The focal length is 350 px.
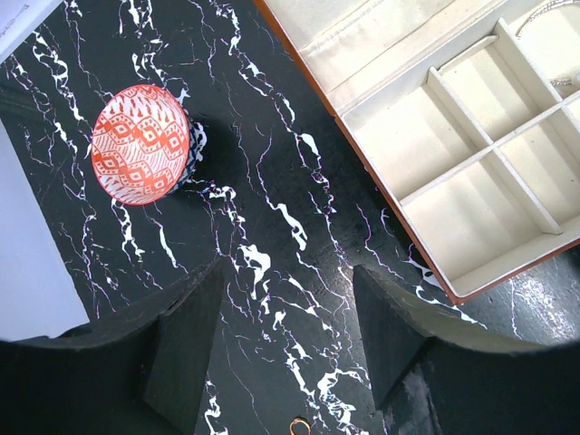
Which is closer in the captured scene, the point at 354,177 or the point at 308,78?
the point at 308,78

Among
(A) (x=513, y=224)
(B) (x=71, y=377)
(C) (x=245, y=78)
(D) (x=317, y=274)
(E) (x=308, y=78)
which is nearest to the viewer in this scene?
(B) (x=71, y=377)

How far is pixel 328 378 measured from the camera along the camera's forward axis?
34.5cm

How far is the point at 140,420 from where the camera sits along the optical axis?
7.4 centimetres

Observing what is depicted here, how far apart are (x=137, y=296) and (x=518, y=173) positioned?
1.345 ft

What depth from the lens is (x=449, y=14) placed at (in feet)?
0.830

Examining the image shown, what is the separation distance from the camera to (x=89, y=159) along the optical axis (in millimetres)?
433

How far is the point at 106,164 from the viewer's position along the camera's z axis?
1.205ft

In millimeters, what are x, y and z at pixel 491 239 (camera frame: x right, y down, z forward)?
(169, 16, 296)

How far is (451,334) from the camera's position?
0.235 ft

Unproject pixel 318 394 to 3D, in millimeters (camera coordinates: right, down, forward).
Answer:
(27, 172, 348)

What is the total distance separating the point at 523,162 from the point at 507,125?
34 millimetres

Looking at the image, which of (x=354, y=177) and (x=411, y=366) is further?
(x=354, y=177)

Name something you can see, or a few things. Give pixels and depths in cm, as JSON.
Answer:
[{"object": "orange-and-white patterned bowl", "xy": [139, 143], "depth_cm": 38.9}]

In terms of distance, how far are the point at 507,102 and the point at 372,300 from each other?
0.262 metres

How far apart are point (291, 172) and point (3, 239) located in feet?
1.205

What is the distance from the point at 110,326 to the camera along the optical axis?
0.243 feet

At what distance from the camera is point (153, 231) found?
1.330 feet
